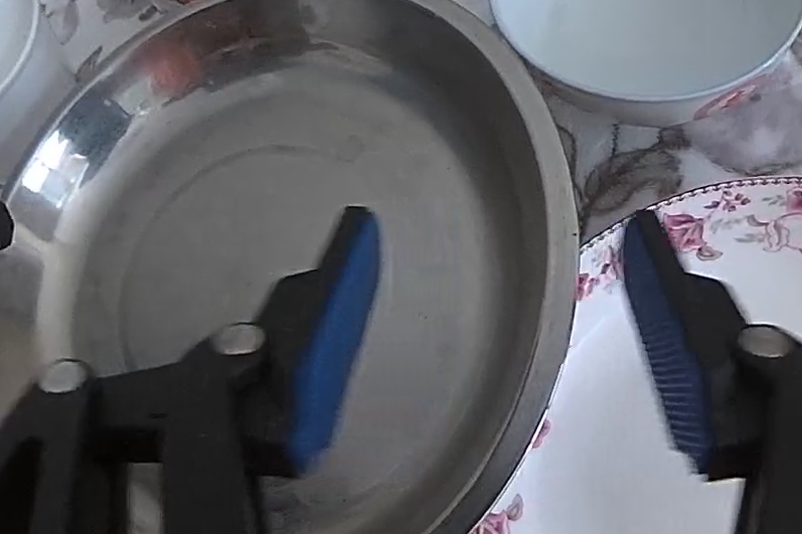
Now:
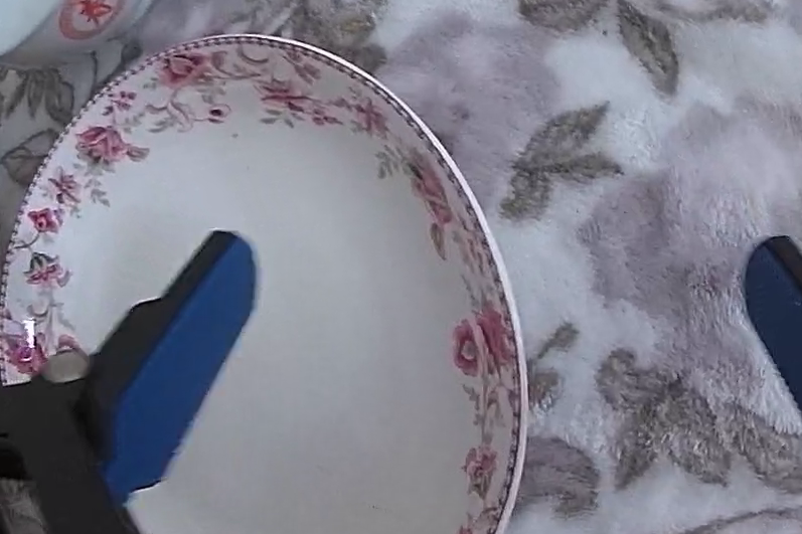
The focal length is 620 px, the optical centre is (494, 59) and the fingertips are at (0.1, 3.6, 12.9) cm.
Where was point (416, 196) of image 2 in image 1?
out of view
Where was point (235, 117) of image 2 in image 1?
out of view
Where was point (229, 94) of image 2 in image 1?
out of view
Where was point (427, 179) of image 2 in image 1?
out of view
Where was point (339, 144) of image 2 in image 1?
out of view
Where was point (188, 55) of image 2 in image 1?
out of view
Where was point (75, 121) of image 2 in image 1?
[675, 201]
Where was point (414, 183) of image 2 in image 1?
out of view
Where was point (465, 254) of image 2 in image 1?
out of view
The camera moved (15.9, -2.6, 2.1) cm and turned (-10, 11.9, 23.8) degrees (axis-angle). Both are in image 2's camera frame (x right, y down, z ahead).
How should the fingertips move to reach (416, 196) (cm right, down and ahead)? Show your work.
In image 1: out of view, so can't triangulate
Depth by eye: about 14.9 cm
Right of the camera = (x - centre x) * depth / focal length = (416 - 494) * 14.9 / 620 = -1.9 cm
Down from the camera = (y - centre y) * depth / focal length = (196 - 59) * 14.9 / 620 = 3.3 cm
Offset = (right, down, depth) - fingertips = (-1.9, 3.3, 14.9) - (0.1, 3.6, 12.9) = (-2.0, -0.3, 2.0) cm
If I closed now, would that point be between the fingertips? no
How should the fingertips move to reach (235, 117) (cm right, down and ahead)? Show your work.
In image 1: out of view, so can't triangulate
Depth by eye: about 17.6 cm
Right of the camera: about -7.8 cm
Down from the camera: about 1.7 cm
Offset = (right, down, depth) - fingertips = (-7.8, 1.7, 17.6) - (0.1, 3.6, 12.9) = (-7.9, -1.9, 4.7) cm
If I closed now, would that point be between the fingertips? no
